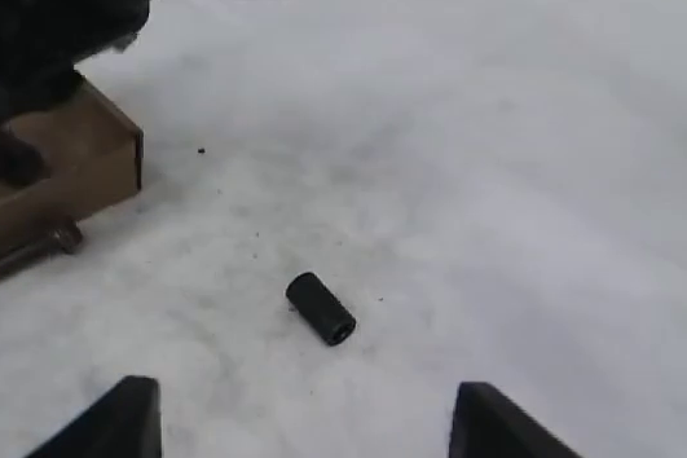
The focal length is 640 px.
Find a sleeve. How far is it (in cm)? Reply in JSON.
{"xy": [321, 308], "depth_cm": 30.0}
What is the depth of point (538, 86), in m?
0.481
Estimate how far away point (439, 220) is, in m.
0.369
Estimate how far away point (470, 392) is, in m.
0.110
